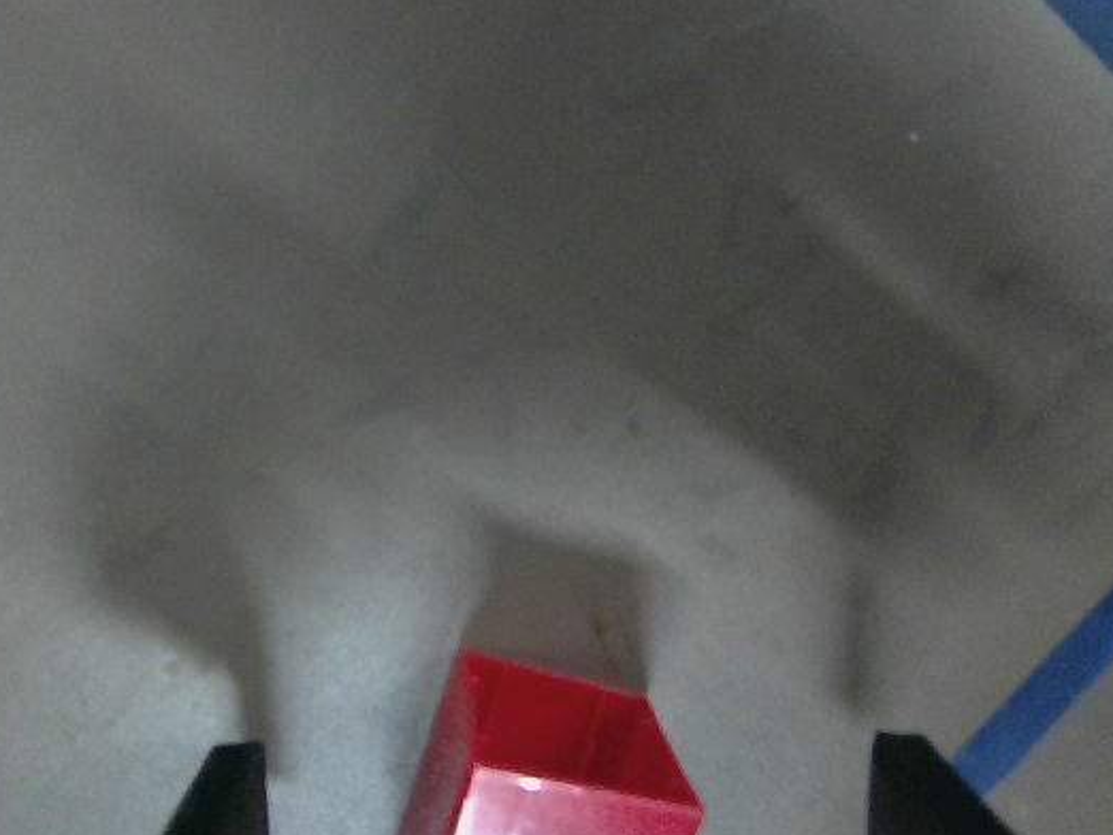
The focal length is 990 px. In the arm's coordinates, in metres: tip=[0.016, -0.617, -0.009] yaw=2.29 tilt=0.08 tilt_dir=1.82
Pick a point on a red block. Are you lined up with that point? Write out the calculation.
Red block: pixel (557, 806)
Where the gripper would land: (561, 759)
Gap right in the image ≈ -0.005 m
Gap up in the image ≈ 0.014 m, ignoring height (the point only appears below the landing spot because of the viewpoint)
Image right, in the arm's axes = (cos(yaw), sin(yaw)) = (cos(2.29), sin(2.29)) = (-0.659, 0.752)
Image up, in the arm's axes = (-sin(yaw), cos(yaw)) = (-0.752, -0.659)
Move = gap right × image right + gap up × image up = -0.005 × (-0.659, 0.752) + 0.014 × (-0.752, -0.659) = (-0.007, -0.013) m
New position = tip + move = (0.016, -0.617) + (-0.007, -0.013) = (0.009, -0.630) m
Length of the move = √((-0.007)² + (-0.013)²) = 0.015 m
Lined up (within 0.02 m)? 0.015 < 0.02, so yes
